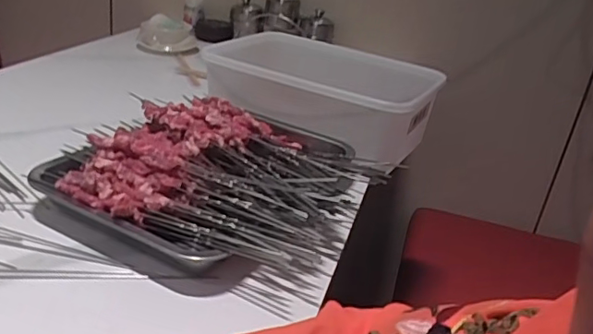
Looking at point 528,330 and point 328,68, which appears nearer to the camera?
point 528,330

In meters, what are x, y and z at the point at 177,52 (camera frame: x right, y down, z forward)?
(-0.296, -0.287, 1.368)

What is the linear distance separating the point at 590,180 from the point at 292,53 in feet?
2.86

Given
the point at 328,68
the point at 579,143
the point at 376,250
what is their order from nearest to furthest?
1. the point at 328,68
2. the point at 579,143
3. the point at 376,250

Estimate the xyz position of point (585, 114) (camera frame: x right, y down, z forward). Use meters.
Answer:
(0.665, -0.120, 1.263)

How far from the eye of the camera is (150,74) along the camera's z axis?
116.2cm

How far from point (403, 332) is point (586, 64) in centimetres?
104.8

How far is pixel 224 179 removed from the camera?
0.59 meters

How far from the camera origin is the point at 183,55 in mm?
1350

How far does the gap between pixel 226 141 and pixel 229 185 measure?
3.34 inches

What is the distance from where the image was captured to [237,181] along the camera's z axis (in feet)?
1.93

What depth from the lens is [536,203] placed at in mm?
1380

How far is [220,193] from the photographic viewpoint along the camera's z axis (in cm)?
57.6

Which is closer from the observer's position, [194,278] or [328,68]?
[194,278]

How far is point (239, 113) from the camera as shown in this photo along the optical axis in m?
0.74

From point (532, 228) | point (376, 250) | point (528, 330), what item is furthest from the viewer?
point (376, 250)

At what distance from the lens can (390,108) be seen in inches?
30.13

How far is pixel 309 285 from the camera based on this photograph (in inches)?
21.58

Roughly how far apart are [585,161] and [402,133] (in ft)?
2.56

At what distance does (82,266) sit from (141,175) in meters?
0.11

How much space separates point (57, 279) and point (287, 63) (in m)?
0.74

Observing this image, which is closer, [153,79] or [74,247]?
[74,247]

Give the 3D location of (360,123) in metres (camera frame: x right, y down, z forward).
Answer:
(0.091, -0.062, 0.781)
